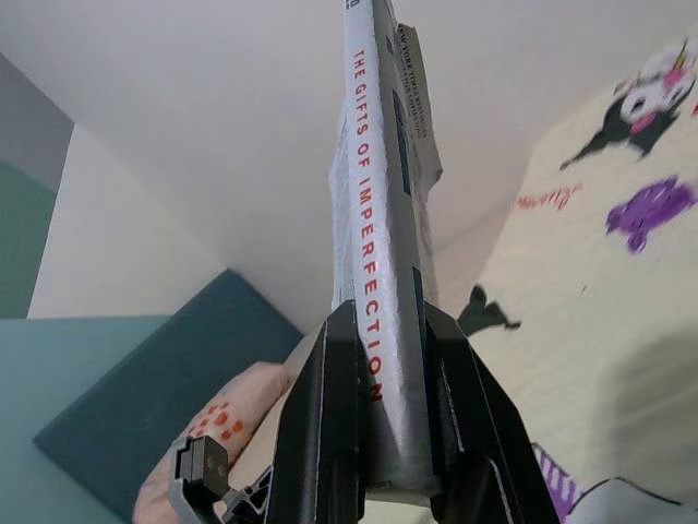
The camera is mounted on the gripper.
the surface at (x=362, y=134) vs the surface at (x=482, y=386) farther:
The surface at (x=362, y=134)
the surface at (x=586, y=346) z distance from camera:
14.8 in
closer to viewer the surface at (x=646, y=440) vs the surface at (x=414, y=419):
The surface at (x=414, y=419)
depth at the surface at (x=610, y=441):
11.0 in
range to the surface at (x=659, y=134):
22.4 in
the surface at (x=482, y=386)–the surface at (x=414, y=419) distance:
0.5 in
